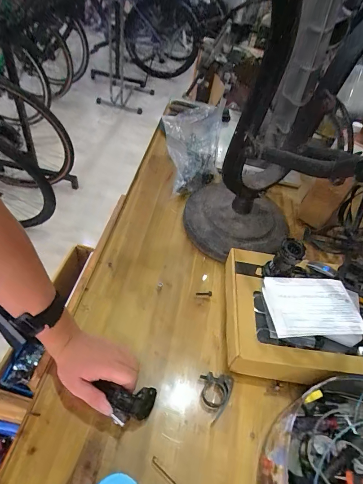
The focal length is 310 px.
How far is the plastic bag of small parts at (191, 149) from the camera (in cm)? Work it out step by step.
Endpoints: (191, 108), (191, 192)
Real span: about 20.7 cm
Span in the image = 192 - 108 = 84 px
Distance = focal length * real span / span in the image = 310 * 20.7 / 84 = 76.4 cm
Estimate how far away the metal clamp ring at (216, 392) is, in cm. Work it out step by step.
Endpoints: (209, 372), (213, 424)
Real span: about 8.1 cm
Span in the image = sqrt((213 - 209)^2 + (424 - 372)^2) = 52 px
Distance = focal length * real span / span in the image = 310 * 8.1 / 52 = 48.3 cm
